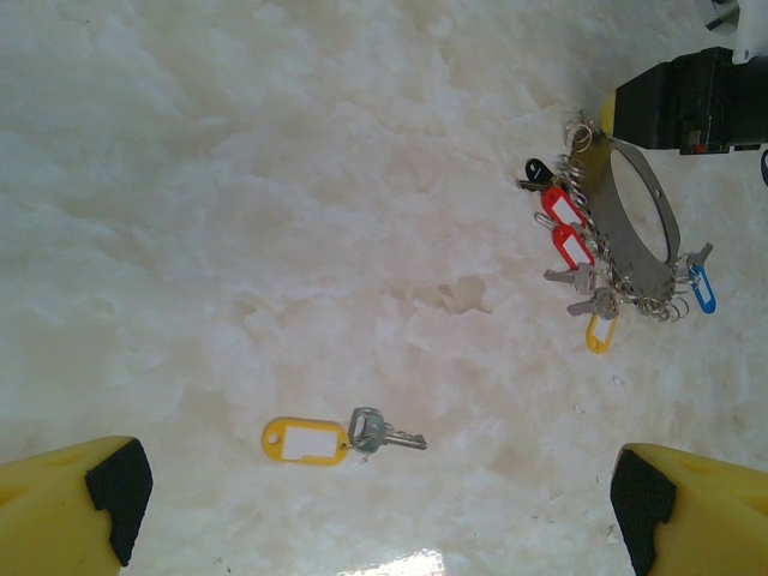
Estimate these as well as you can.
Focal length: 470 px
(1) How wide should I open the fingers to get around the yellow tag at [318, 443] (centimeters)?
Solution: Close to 2.3cm.
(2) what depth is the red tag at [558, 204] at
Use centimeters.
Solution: The depth is 37.5cm.
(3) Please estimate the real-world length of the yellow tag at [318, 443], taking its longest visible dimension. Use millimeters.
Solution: Approximately 48mm.
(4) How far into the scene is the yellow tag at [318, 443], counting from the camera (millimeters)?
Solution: Its depth is about 260mm.
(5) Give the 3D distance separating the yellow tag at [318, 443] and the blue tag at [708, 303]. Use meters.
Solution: Straight line: 0.408m.
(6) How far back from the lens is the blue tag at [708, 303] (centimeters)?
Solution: That's 45.1cm.
